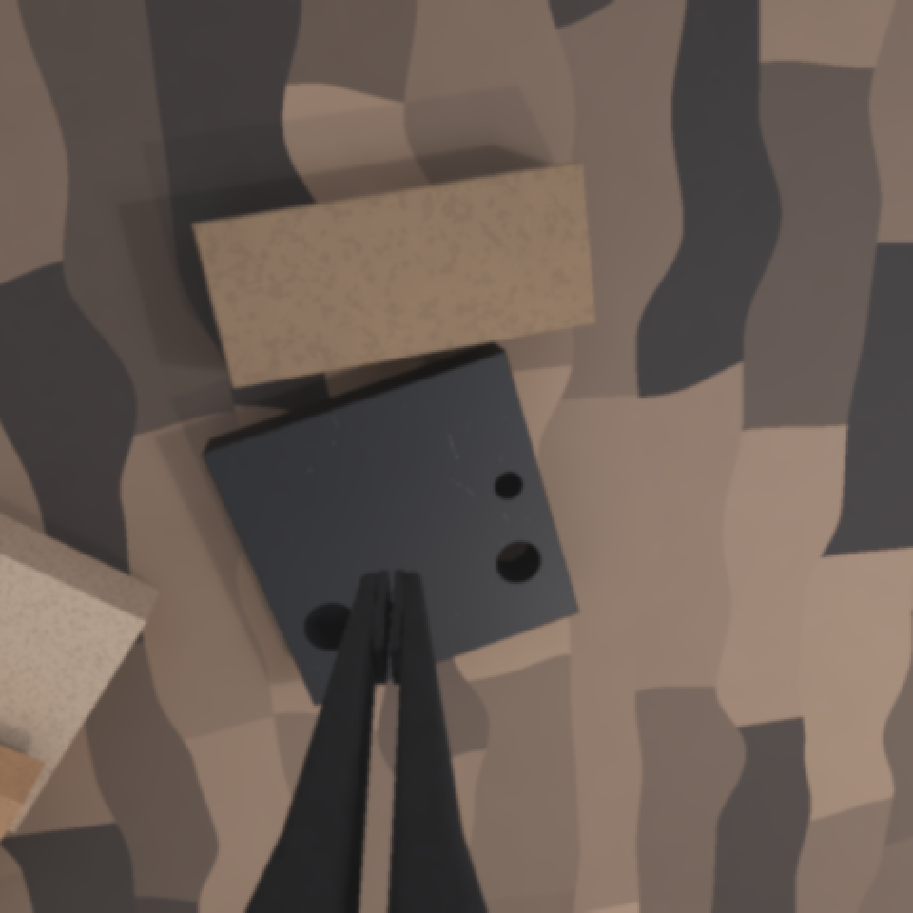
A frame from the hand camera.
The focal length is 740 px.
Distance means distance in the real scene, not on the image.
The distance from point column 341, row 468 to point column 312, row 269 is 67 millimetres.
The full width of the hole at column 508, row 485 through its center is 10 millimetres.
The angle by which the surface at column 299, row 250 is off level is 0°.
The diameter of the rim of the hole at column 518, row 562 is 17 millimetres.
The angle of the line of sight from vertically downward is 20°.
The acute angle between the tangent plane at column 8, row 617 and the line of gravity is 90°.
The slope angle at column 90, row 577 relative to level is 90°.
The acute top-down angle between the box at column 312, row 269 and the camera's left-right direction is 8°.
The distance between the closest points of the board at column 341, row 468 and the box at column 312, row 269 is 5 millimetres.
